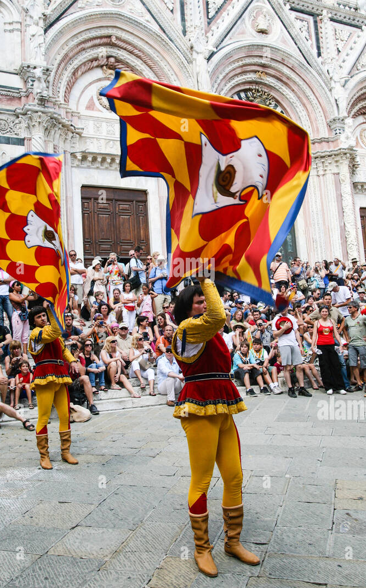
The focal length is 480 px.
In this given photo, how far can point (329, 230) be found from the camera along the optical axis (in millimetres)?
18209

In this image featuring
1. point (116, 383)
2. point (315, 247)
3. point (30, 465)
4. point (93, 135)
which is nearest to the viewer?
point (30, 465)

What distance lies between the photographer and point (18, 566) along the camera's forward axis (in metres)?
3.03

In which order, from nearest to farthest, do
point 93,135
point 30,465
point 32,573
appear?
1. point 32,573
2. point 30,465
3. point 93,135

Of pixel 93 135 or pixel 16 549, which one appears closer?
pixel 16 549

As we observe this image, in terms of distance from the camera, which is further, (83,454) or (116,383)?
(116,383)

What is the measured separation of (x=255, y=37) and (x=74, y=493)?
59.7ft

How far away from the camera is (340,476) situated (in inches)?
174

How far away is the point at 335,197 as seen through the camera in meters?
18.2

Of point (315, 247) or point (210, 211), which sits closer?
point (210, 211)

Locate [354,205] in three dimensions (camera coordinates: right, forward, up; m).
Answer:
(6.68, 18.67, 3.43)

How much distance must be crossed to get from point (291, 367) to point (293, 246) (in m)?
10.3

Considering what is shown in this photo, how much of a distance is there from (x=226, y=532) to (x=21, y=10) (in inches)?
610

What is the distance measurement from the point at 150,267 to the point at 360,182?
37.9 feet

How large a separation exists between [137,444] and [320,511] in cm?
275

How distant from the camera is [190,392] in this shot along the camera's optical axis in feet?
10.5

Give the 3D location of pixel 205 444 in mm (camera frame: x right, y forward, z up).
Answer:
(149, 3136, -983)

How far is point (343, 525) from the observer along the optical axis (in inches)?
135

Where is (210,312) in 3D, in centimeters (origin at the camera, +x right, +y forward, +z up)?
(17, 303, -12)

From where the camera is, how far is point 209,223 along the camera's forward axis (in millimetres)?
3337

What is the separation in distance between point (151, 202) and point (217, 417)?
1366cm

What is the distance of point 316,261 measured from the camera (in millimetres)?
17540

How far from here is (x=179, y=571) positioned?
291 cm
